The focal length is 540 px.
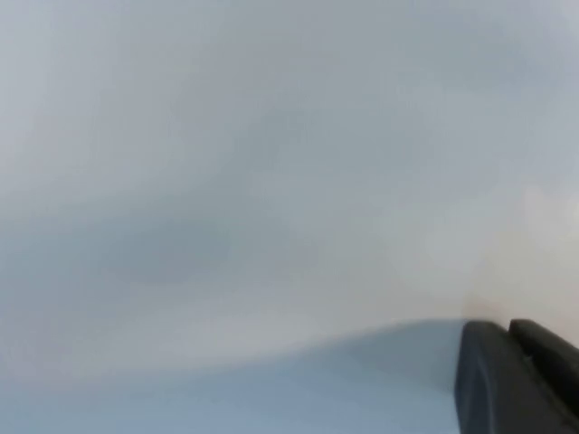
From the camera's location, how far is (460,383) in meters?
0.113

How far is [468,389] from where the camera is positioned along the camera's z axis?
10.6 cm

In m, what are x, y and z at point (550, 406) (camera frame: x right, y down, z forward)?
(0.038, 0.026, 0.078)

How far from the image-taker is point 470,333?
0.107 meters

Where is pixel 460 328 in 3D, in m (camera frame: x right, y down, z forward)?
(0.035, 0.021, 0.110)

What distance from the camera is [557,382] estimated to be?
0.088 metres

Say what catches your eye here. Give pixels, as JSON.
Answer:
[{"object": "white sheet", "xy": [272, 181]}]

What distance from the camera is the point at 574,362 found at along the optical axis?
0.298ft

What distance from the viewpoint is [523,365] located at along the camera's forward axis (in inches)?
3.55

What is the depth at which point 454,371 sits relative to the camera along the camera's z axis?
11.1 centimetres

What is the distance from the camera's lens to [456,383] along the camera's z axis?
0.378ft
